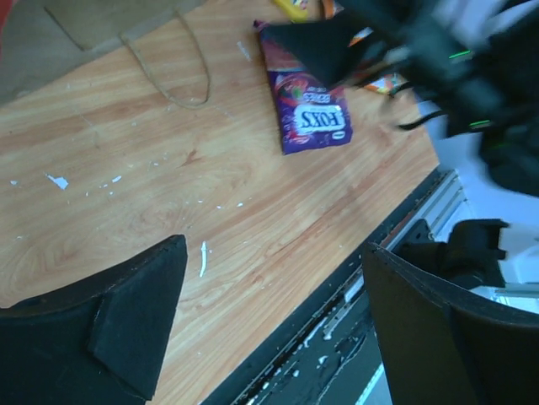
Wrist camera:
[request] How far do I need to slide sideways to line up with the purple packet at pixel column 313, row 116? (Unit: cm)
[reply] 4.4 to the right
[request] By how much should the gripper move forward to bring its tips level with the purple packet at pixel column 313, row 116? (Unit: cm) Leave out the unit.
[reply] 27.8
